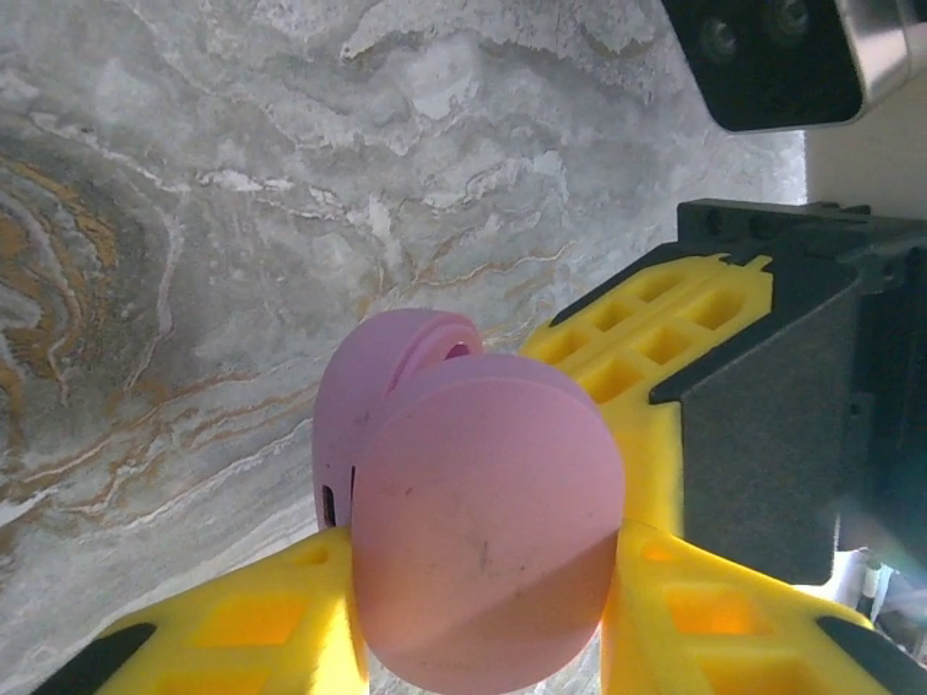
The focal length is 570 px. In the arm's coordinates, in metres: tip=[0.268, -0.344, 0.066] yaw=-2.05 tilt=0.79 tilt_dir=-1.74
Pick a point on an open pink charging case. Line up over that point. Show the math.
Open pink charging case: at (478, 535)
Spot straight below the gripper: (478, 562)
Error right in the picture ≈ -0.007 m
Error up in the picture ≈ 0.012 m
Picture right, in the arm's axes = (cos(yaw), sin(yaw)) = (cos(-2.05), sin(-2.05)) = (-0.461, -0.887)
Picture up, in the arm's axes = (-sin(yaw), cos(yaw)) = (0.887, -0.461)
Move = error right × picture right + error up × picture up = -0.007 × (-0.461, -0.887) + 0.012 × (0.887, -0.461) = (0.014, 0.001) m
New position = tip + move = (0.268, -0.344) + (0.014, 0.001) = (0.282, -0.343) m
Length of the move = √(0.014² + 0.001²) = 0.014 m
Lined up to begin with (within 0.02 m)? 0.014 < 0.02, so yes
